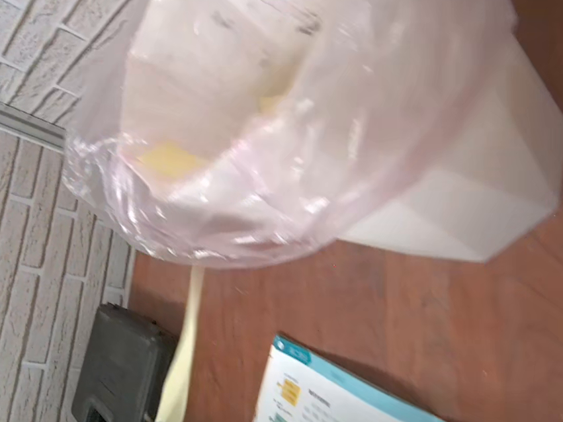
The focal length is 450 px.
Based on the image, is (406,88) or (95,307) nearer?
(406,88)

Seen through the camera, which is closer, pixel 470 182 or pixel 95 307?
pixel 470 182

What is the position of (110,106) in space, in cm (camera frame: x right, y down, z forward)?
(-13.1, -7.4, 31.7)

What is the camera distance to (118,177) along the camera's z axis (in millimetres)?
297

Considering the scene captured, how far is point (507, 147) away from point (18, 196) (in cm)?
78.0

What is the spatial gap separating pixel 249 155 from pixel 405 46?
7.6cm

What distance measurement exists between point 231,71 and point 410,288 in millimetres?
251

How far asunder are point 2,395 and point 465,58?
0.81 meters

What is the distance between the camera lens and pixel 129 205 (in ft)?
0.98

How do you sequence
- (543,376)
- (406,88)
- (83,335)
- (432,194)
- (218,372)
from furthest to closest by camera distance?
(83,335) > (218,372) > (543,376) > (432,194) > (406,88)

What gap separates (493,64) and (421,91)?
0.156ft

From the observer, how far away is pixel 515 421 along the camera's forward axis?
0.38 m

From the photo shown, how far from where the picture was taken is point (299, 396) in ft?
1.67

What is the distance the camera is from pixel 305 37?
1.349ft

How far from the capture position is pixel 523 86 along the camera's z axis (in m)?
0.30

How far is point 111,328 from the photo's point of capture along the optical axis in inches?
28.90

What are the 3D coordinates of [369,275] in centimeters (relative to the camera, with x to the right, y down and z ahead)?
(8.2, 6.1, 49.3)

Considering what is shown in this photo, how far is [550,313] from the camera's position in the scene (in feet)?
1.26

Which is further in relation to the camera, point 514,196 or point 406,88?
point 514,196

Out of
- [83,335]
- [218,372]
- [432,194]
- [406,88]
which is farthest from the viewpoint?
[83,335]

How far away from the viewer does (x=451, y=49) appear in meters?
0.21

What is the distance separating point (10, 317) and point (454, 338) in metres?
0.69

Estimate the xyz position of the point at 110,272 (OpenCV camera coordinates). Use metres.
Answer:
(-0.357, 0.120, 0.869)
